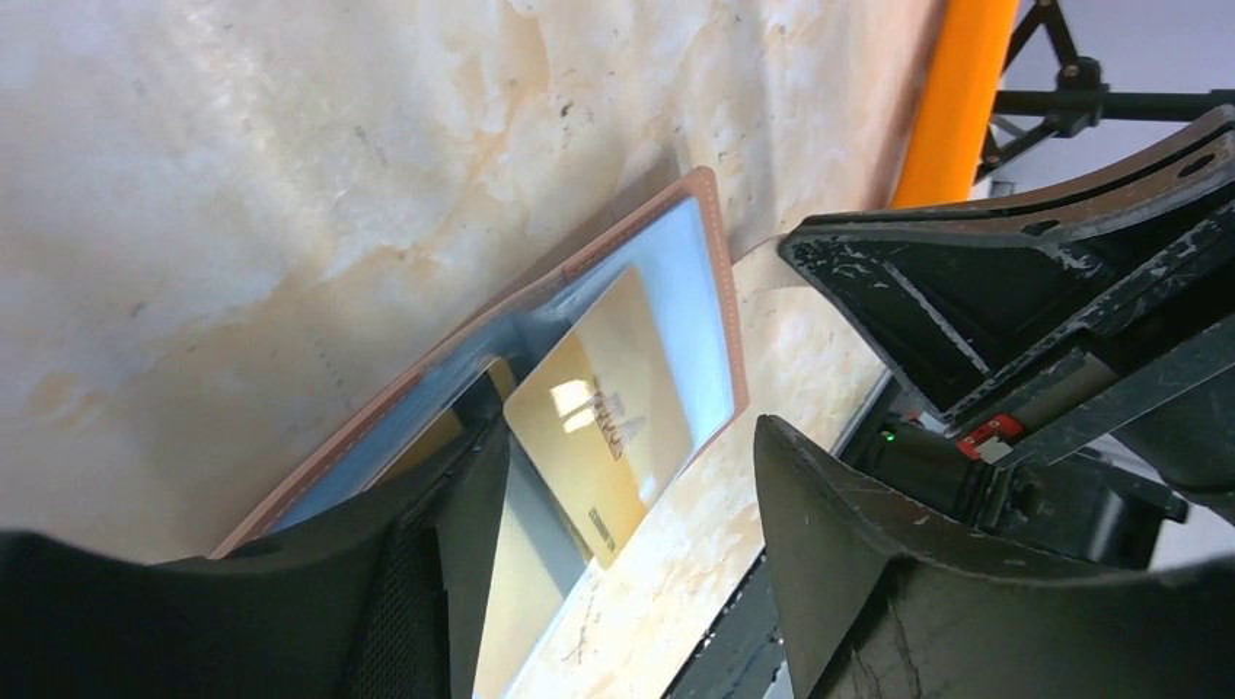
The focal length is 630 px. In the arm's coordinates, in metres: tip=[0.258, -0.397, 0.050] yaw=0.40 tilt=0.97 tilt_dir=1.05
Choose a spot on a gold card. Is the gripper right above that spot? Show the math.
Gold card: at (593, 408)
Going straight down, the gripper lands at: (560, 404)
Offset right in the image ≈ 0.012 m
Offset up in the image ≈ -0.005 m
Image right, in the arm's axes = (cos(yaw), sin(yaw)) = (cos(0.40), sin(0.40)) = (0.921, 0.389)
Image up, in the arm's axes = (-sin(yaw), cos(yaw)) = (-0.389, 0.921)
Move = offset right · image right + offset up · image up = 0.012 · (0.921, 0.389) + (-0.005) · (-0.389, 0.921) = (0.013, 0.000) m
New position = tip + move = (0.258, -0.397) + (0.013, 0.000) = (0.271, -0.397) m
Distance to move = √(0.013² + 0.000²) = 0.013 m
Lined up (within 0.02 m)? 0.013 < 0.02, so yes
